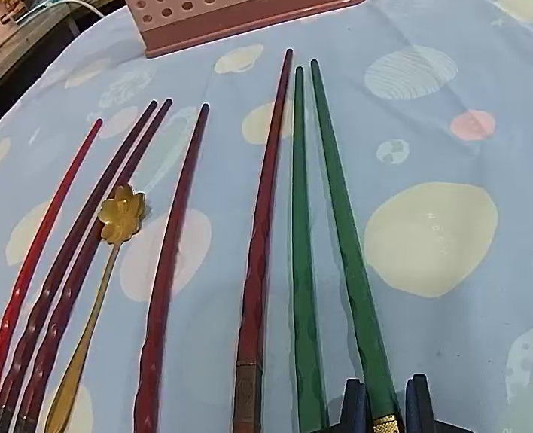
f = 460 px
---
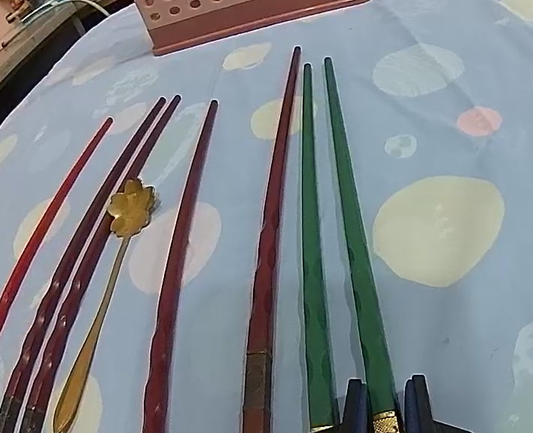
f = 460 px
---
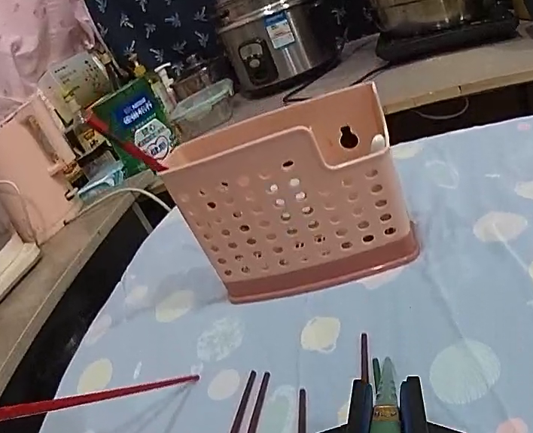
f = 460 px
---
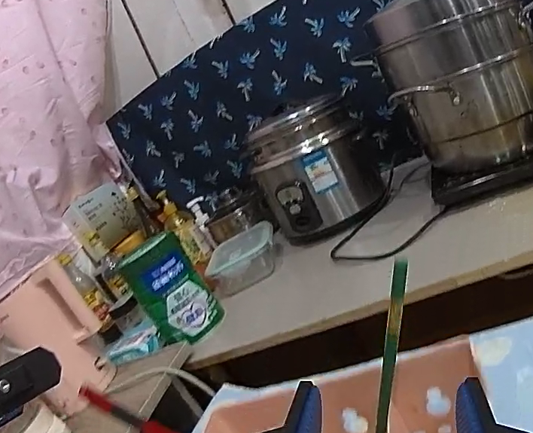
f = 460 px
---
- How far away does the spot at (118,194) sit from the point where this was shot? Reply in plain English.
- The spot at (118,194) sits about 134.5 centimeters away.
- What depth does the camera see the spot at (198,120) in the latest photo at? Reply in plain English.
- Close to 126.4 centimeters.
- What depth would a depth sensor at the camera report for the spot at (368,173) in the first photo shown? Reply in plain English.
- I'd say 17.8 centimeters.
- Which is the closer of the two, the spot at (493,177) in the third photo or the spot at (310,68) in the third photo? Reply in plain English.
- The spot at (493,177) in the third photo, it seems.
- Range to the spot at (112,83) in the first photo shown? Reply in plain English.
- About 35.7 centimeters.
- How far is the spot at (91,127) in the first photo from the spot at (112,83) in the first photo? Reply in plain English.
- Around 6.1 centimeters, point to point.
